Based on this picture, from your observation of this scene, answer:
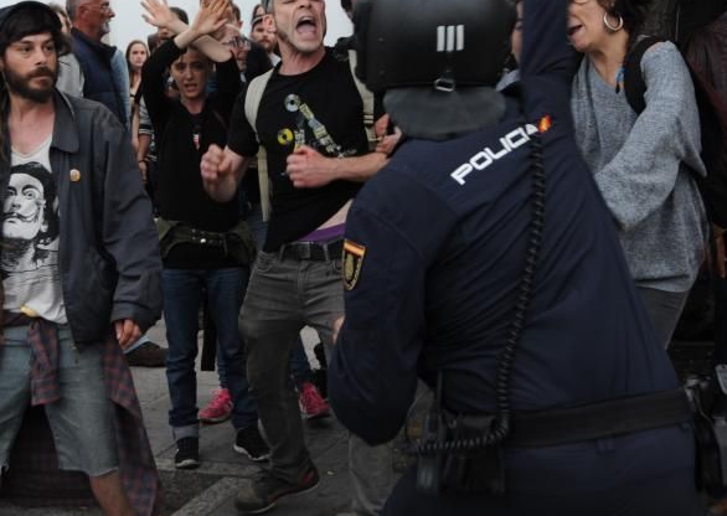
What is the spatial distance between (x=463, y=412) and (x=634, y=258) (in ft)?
5.85

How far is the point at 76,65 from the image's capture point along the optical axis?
7.04 metres

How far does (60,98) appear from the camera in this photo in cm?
405

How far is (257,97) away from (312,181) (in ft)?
1.56

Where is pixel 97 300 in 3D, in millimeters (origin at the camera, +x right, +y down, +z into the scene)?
(-823, 133, 3939)

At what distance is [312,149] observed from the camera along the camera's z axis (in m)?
4.35

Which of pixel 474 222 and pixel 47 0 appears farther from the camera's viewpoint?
pixel 47 0

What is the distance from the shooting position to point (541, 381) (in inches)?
91.4

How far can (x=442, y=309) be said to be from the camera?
2.37 metres

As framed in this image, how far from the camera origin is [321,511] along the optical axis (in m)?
4.89

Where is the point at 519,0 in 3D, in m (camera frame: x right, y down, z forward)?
(0.33, -0.55, 2.77)

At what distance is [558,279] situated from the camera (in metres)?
2.33

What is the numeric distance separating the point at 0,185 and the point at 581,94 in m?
1.83

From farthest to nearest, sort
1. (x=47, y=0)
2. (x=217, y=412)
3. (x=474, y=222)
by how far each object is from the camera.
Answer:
(x=47, y=0)
(x=217, y=412)
(x=474, y=222)

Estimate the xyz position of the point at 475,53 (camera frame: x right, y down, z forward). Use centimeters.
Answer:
(21, -38, 242)

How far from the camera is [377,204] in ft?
7.70

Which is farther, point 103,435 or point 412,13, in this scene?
point 103,435

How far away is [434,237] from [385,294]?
0.13 metres

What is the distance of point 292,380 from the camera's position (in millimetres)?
4751

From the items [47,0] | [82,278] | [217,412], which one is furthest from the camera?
[47,0]

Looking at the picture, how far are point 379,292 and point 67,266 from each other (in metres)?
1.85

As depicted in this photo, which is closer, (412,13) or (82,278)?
(412,13)

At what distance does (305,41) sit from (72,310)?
4.25ft
